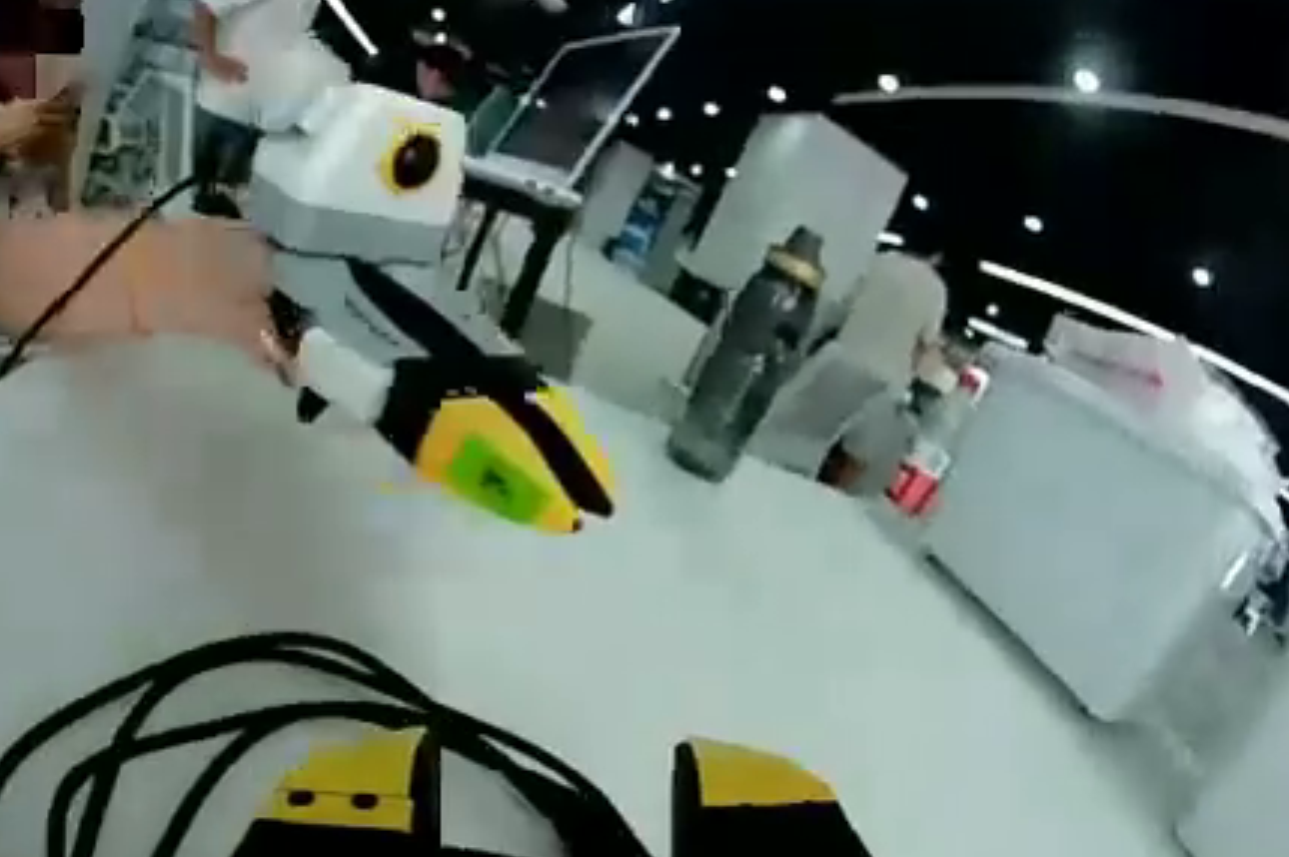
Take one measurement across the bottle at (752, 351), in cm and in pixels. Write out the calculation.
Physical size: about 7.8 cm
Opposite edges: (717, 334), (793, 372)
Size in pixels = sqrt((793 - 717)^2 + (372 - 334)^2) = 85 px
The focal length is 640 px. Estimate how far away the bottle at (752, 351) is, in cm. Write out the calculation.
Depth = focal length * physical size / size in pixels = 640 * 7.8 / 85 = 58.7 cm
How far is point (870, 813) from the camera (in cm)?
22.7
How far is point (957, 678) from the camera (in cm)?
39.8
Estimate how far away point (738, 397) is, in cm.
56.3
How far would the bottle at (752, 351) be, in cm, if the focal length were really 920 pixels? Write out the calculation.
Depth = focal length * physical size / size in pixels = 920 * 7.8 / 85 = 84.4 cm
